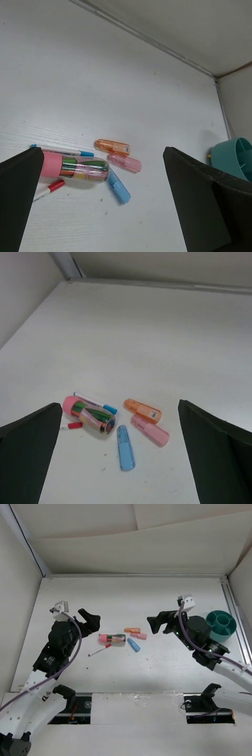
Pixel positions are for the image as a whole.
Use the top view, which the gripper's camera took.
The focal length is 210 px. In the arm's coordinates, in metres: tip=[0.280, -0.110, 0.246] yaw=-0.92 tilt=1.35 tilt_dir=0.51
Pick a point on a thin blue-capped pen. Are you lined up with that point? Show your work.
Thin blue-capped pen: pixel (63, 151)
Where the gripper would land, going straight down: (26, 189)
Offset right in the image ~ 0.054 m
Offset up in the image ~ 0.074 m
Image right, in the arm's axes = (cos(yaw), sin(yaw)) = (cos(-0.92), sin(-0.92)) = (0.606, -0.796)
Image up, in the arm's axes = (-sin(yaw), cos(yaw)) = (0.796, 0.606)
Move = offset right * image right + offset up * image up = 0.054 * (0.606, -0.796) + 0.074 * (0.796, 0.606) = (0.092, 0.002) m
New position = tip + move = (0.280, -0.110) + (0.092, 0.002) = (0.372, -0.108) m
Length of the move = sqrt(0.092**2 + 0.002**2) = 0.092 m
Lined up (within 0.02 m)? 0.092 >= 0.02, so no
